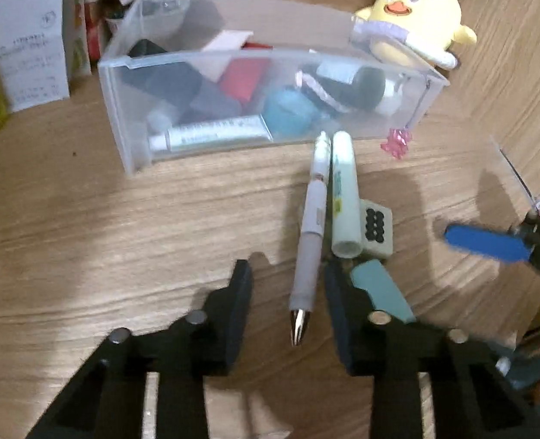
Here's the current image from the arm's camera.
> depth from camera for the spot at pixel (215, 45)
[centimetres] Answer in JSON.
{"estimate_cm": 20.0}
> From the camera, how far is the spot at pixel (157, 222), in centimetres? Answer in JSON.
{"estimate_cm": 14.2}
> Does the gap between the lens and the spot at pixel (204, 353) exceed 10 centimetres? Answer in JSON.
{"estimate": false}
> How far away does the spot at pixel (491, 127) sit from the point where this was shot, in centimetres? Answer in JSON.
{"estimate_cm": 29.2}
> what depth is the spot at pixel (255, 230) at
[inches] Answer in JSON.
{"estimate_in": 5.9}
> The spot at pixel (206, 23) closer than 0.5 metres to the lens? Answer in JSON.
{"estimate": true}
